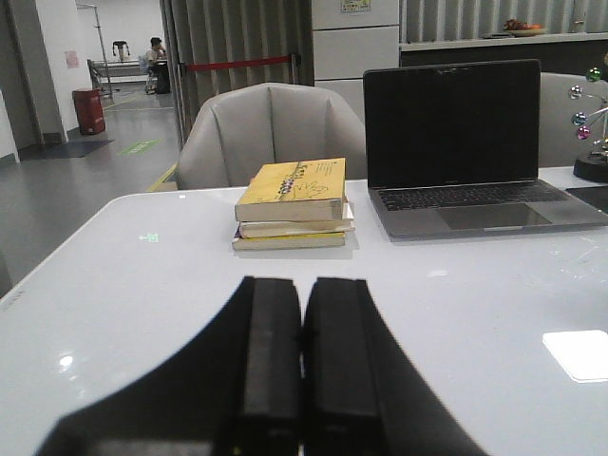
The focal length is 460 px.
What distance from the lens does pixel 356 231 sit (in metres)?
0.68

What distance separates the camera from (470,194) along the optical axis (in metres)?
0.77

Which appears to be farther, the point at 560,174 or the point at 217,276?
the point at 560,174

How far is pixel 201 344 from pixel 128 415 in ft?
0.08

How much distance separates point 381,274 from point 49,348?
35.3 centimetres

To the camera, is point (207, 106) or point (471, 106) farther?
point (207, 106)

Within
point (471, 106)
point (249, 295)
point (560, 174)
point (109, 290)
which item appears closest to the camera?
point (249, 295)

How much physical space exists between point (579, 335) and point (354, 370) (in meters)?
0.42

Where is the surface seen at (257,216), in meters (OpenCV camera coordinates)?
(-0.063, 0.012, 0.627)

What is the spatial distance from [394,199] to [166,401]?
0.72 meters

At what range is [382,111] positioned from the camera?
80.1 centimetres

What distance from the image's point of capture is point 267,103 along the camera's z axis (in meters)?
1.19

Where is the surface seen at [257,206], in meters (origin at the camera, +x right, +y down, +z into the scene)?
(-0.063, 0.000, 0.623)

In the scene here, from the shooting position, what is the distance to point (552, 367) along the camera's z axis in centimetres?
38.5

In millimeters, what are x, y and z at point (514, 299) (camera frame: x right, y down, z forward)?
(215, 95, 482)

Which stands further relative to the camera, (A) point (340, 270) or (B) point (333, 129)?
(B) point (333, 129)

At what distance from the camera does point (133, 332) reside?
46.5cm

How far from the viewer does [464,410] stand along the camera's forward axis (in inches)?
13.64

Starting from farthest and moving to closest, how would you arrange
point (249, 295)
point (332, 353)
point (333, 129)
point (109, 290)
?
point (333, 129) > point (109, 290) > point (249, 295) > point (332, 353)

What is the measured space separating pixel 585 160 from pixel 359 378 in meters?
0.92

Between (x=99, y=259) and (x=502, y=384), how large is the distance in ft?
1.68

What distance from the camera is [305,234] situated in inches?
24.90

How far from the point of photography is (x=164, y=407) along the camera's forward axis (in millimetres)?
67
